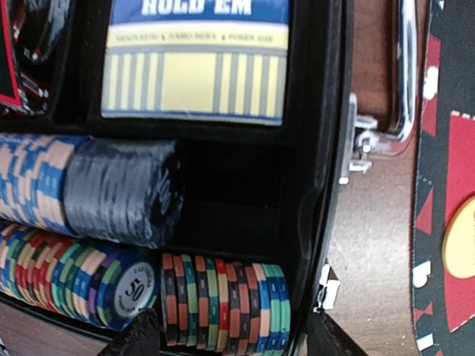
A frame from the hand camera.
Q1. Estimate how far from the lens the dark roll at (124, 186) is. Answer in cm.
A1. 8.2cm from the camera.

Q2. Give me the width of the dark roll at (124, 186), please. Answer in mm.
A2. About 34mm, judging by the image.

